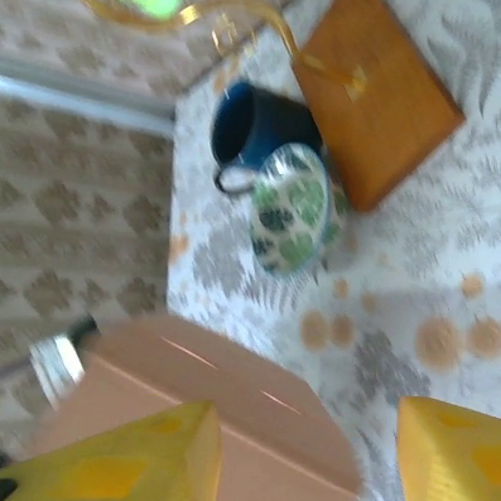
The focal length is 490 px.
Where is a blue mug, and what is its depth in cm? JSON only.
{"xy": [258, 120], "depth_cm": 45.4}
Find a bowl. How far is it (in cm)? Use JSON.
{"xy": [297, 222], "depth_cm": 50.4}
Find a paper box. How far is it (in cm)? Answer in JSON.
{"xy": [289, 475], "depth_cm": 15.8}
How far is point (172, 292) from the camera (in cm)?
75.9
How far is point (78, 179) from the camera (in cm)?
79.4
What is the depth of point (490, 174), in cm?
35.4
